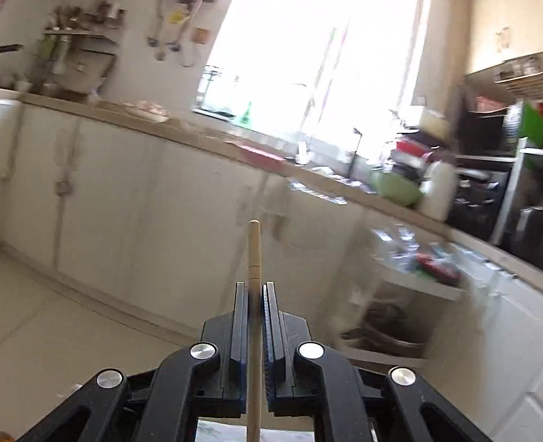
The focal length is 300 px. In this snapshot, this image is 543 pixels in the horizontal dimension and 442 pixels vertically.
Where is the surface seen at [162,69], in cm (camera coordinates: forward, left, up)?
(136.9, 56.6, 80.4)

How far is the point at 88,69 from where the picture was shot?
4.025 ft

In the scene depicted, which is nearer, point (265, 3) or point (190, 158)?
point (190, 158)

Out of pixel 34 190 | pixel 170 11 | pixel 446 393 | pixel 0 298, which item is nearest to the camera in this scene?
pixel 446 393

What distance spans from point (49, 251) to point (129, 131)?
0.636m

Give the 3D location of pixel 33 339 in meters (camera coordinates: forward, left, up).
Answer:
(0.729, 0.807, -0.418)

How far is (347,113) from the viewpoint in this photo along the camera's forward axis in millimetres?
1505

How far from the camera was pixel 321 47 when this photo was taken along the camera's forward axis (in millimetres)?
1426

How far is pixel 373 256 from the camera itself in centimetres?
85.7

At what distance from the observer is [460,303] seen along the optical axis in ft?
2.729

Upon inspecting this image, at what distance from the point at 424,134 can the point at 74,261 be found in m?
1.614

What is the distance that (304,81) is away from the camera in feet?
4.801

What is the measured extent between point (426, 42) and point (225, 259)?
65.14 inches

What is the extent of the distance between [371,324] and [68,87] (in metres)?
1.739

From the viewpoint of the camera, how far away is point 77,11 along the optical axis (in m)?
1.156

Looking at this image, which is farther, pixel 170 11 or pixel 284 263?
pixel 170 11

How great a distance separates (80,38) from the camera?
1178 mm

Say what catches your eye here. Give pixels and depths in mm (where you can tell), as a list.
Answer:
- bright window [314,46]
- single wooden chopstick [252,251]
- kitchen cabinets [135,211]: 990 mm
